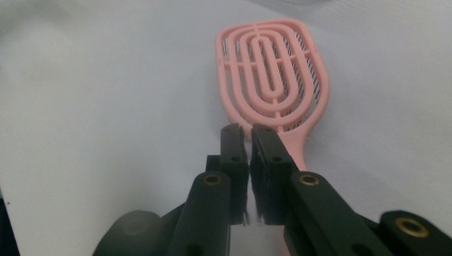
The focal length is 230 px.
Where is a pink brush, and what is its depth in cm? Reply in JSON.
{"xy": [273, 77], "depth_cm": 16.0}
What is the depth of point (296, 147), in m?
0.122
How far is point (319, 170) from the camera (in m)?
0.154
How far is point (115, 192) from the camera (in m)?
0.169
